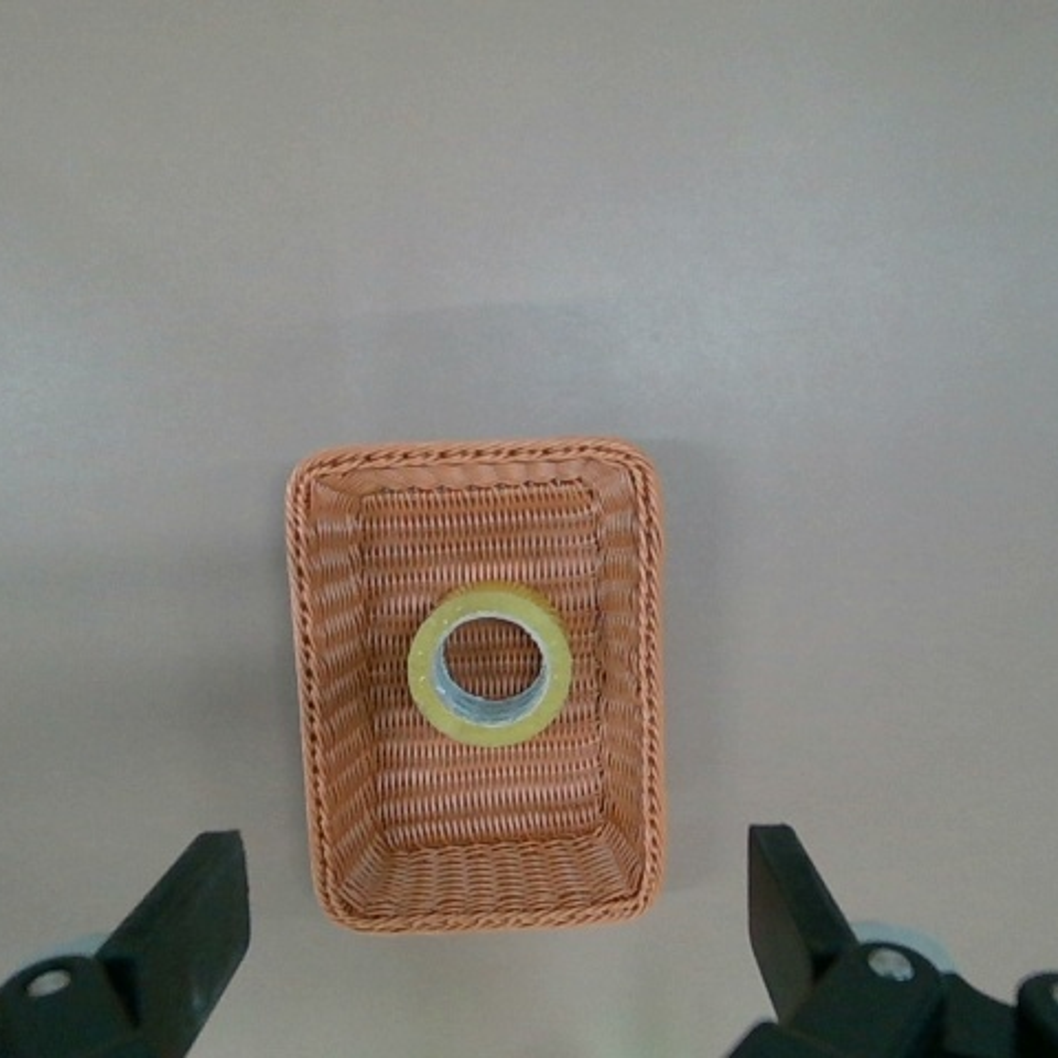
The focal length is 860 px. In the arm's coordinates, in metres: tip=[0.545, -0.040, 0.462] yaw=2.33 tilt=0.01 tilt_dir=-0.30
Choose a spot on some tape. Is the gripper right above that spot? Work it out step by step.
Tape: at (477, 721)
Spot straight below the gripper: (540, 539)
Gap right in the image: about -0.045 m
Gap up in the image: about -0.123 m
Image right, in the arm's axes = (cos(yaw), sin(yaw)) = (cos(2.33), sin(2.33)) = (-0.688, 0.725)
Image up, in the arm's axes = (-sin(yaw), cos(yaw)) = (-0.725, -0.688)
Move = gap right * image right + gap up * image up = -0.045 * (-0.688, 0.725) + (-0.123) * (-0.725, -0.688) = (0.120, 0.052) m
New position = tip + move = (0.545, -0.040) + (0.120, 0.052) = (0.665, 0.012) m
Length of the move = sqrt(0.120^2 + 0.052^2) = 0.131 m
Lined up (within 0.02 m)? 0.131 >= 0.02, so no
